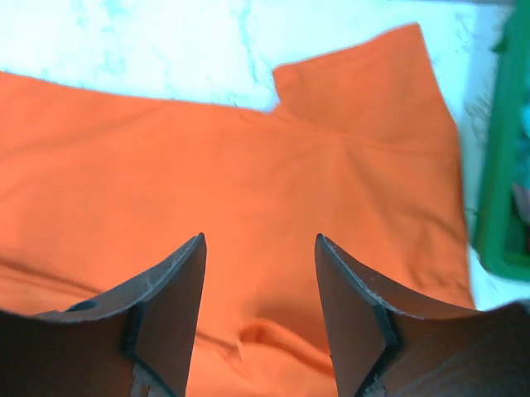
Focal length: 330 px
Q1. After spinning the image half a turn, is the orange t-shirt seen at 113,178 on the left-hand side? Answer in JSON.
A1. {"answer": "no"}

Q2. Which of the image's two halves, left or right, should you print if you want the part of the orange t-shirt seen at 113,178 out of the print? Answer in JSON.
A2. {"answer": "right"}

